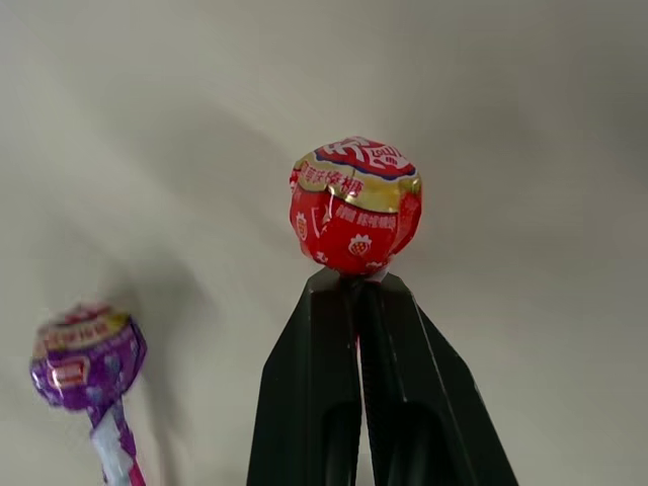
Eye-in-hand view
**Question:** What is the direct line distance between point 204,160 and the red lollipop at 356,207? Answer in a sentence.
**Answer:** The actual distance between point 204,160 and the red lollipop at 356,207 is close to 61mm.

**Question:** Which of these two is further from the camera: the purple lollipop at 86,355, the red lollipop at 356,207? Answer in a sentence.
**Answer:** Of the purple lollipop at 86,355 and the red lollipop at 356,207, the one farther from the camera is the purple lollipop.

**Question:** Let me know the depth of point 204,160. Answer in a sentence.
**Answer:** Point 204,160 sits 117mm from the camera.

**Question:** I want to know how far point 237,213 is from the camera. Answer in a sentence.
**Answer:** In this image, the depth of point 237,213 is roughly 118mm.

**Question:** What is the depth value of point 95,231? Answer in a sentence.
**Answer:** The distance from the camera to point 95,231 is 127mm.

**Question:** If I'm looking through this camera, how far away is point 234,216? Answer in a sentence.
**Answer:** Point 234,216 lies at roughly 118mm from the camera.

